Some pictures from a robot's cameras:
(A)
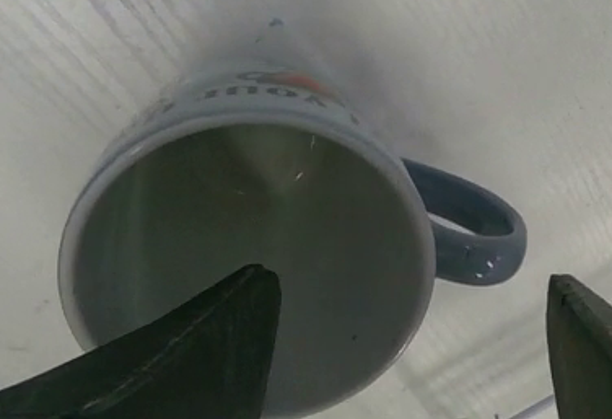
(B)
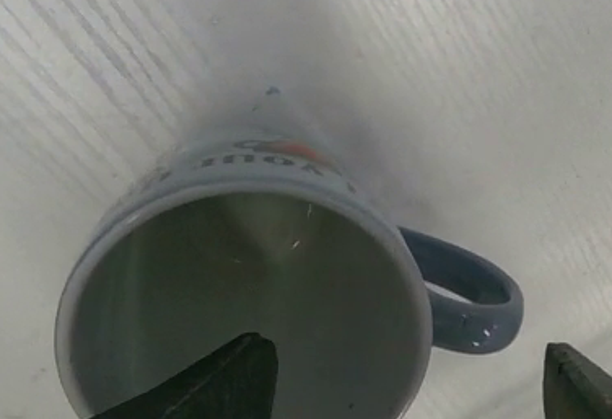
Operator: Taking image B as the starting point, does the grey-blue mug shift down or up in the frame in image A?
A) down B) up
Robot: B)
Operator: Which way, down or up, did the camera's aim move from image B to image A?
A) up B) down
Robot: B)
